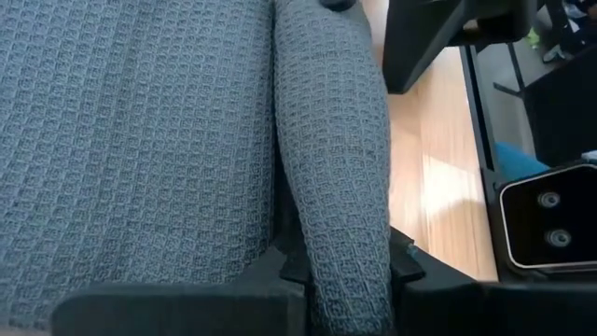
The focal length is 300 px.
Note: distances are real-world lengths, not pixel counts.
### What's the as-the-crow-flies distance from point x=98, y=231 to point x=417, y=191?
138 millimetres

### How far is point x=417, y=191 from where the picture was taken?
156 millimetres

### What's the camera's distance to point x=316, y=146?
87 millimetres

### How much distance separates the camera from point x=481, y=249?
157 millimetres

